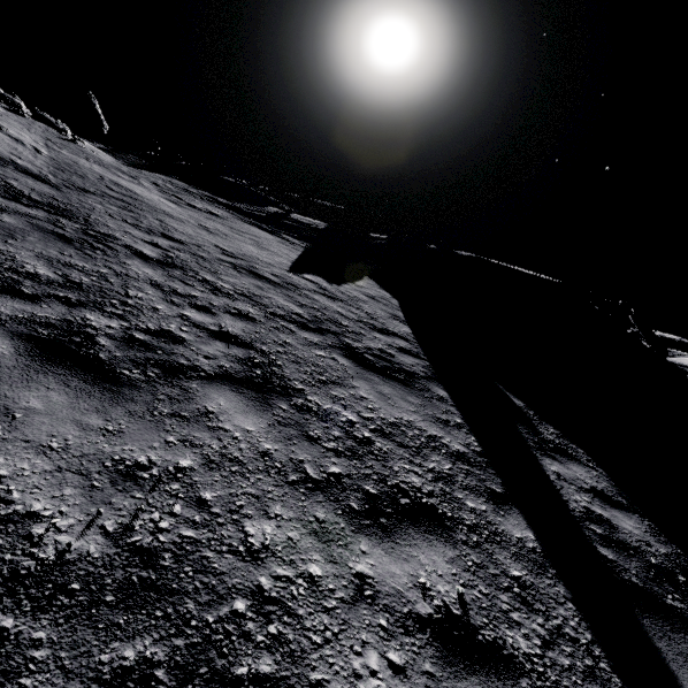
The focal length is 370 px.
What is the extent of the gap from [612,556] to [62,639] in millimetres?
4899

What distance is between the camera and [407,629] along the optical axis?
237 cm

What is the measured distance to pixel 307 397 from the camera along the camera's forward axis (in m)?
4.52

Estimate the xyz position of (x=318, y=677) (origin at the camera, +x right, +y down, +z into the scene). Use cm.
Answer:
(-13, 173, 195)

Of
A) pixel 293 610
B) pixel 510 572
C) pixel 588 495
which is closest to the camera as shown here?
pixel 293 610

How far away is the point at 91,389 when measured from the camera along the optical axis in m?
3.19

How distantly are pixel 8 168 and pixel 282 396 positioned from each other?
957 centimetres

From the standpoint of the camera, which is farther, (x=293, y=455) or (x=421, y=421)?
(x=421, y=421)

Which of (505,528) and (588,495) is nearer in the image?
(505,528)

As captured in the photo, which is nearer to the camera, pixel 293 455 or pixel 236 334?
pixel 293 455

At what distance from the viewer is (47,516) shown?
2.14 meters

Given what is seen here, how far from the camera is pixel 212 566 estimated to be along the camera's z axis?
2.24 metres

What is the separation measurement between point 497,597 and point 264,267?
8812mm

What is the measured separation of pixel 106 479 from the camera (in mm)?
2487

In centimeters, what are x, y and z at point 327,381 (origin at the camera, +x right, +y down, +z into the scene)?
(-23, 52, 515)

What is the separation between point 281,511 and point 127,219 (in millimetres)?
8875

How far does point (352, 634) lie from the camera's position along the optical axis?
221cm

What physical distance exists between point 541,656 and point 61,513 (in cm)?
325

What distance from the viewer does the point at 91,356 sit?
3.61 metres

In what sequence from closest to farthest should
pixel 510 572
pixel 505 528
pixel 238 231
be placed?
pixel 510 572 < pixel 505 528 < pixel 238 231

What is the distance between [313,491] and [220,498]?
0.78 metres

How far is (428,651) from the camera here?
90.5 inches

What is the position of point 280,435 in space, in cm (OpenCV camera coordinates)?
(-62, 89, 363)
